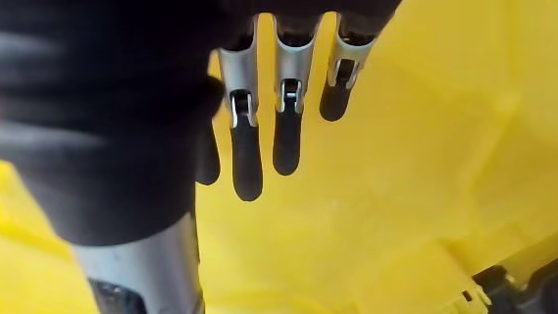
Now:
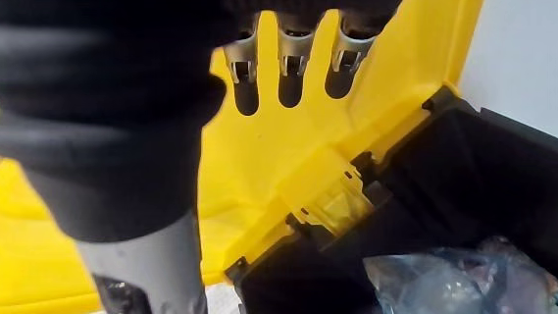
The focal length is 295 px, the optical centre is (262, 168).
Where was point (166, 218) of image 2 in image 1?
on the gripper
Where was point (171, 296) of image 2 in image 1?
on the gripper
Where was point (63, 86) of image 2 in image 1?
on the gripper
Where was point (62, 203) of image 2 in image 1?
on the gripper
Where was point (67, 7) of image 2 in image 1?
on the gripper
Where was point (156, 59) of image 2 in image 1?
on the gripper
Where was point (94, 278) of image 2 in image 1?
on the gripper
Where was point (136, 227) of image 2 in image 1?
on the gripper
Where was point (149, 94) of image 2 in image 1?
on the gripper
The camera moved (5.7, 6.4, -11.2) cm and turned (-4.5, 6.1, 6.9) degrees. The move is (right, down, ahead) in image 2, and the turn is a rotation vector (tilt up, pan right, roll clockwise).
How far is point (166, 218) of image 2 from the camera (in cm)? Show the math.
Same point in image 1: it moves with the camera, so can't triangulate
Depth ~ 6.5 cm
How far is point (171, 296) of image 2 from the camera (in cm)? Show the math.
Same point in image 1: it moves with the camera, so can't triangulate
Depth ~ 7.6 cm
